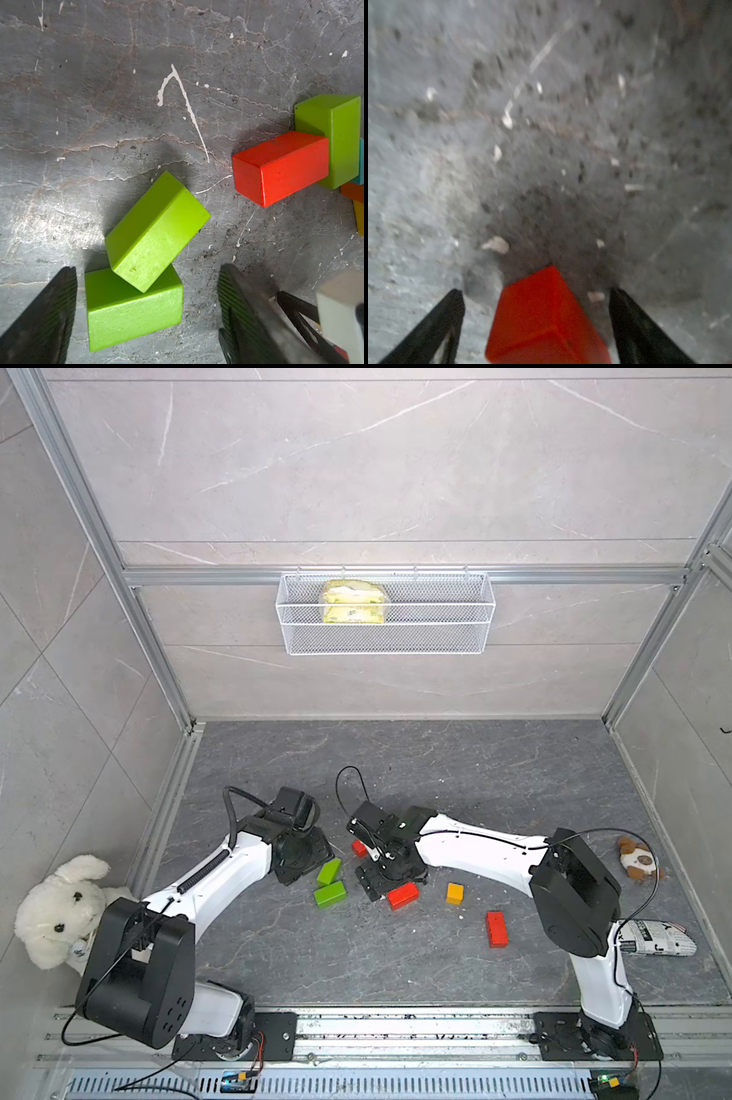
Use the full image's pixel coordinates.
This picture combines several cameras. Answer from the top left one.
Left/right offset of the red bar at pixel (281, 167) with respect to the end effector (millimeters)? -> 88 millimeters right
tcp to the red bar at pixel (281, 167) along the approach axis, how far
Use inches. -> around 2.8 inches
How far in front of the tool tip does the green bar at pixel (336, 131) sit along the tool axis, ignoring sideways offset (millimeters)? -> around 89 millimeters
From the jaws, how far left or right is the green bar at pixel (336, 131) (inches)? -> 5.2 inches right
